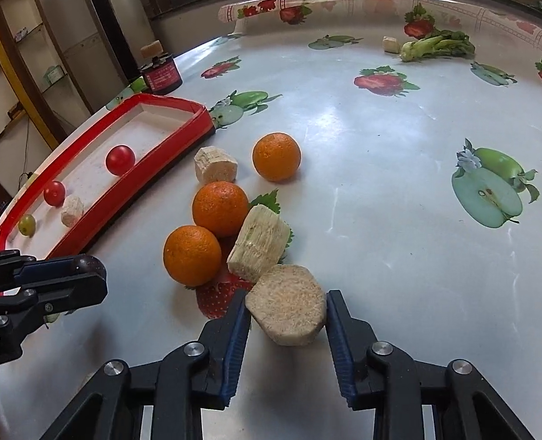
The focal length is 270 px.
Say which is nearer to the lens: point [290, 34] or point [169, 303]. Point [169, 303] is closest.
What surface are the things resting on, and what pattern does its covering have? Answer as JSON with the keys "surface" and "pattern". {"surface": "table with a white covering", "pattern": "printed fruit and leaves"}
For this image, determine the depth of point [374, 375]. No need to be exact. I'd say 68mm.
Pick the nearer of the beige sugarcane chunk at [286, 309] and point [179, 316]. I'd say the beige sugarcane chunk at [286, 309].
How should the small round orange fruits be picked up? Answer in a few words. Gently, so they don't roll or bruise.
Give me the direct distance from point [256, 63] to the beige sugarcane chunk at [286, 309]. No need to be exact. Looks like 393mm.
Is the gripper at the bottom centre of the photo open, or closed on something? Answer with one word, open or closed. closed
